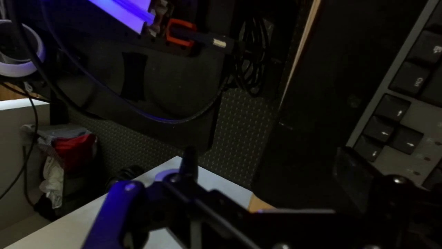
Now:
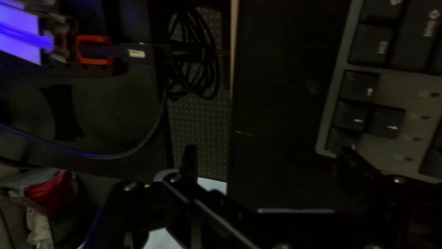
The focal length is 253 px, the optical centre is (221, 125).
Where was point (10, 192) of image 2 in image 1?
[39, 139]
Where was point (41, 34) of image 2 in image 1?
[149, 11]
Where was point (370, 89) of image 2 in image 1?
[400, 111]
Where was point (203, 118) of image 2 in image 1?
[228, 117]
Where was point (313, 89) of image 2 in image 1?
[353, 103]
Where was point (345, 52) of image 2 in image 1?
[387, 79]
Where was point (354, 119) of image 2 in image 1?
[381, 132]
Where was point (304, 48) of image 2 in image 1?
[355, 69]
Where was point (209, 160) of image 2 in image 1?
[223, 158]
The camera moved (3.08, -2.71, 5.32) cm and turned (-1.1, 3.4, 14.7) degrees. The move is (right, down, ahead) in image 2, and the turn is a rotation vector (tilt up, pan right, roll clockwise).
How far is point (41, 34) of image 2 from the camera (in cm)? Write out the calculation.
Same point in image 1: (149, 11)
Lens distortion: small
Without the rotation = (149, 11) rotated by (1.1, -3.4, -14.7) degrees = (104, 27)
Shift in x = 104 - 41 = 63 px
Pixels from centre = 104 - 221 = -117 px
Depth = (focal length * move right - pixels from centre * move ahead) / shift = (253 * 3.08 - (-117) * 5.32) / 63 = (779.24 - (-622.44)) / 63 = 1401.68 / 63 = 22.2 cm
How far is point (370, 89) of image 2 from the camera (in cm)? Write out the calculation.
Same point in image 1: (400, 111)
Lens distortion: small
Without the rotation = (400, 111) rotated by (1.1, -3.4, -14.7) degrees = (369, 65)
Shift in y = 65 - 89 = -24 px
Pixels from centre = 65 - 125 = -60 px
Depth = (focal length * move down - pixels from centre * move ahead) / shift = (253 * (-2.71) - (-60) * 5.32) / (-24) = (-685.63 - (-319.2)) / (-24) = -366.43 / (-24) = 15.3 cm
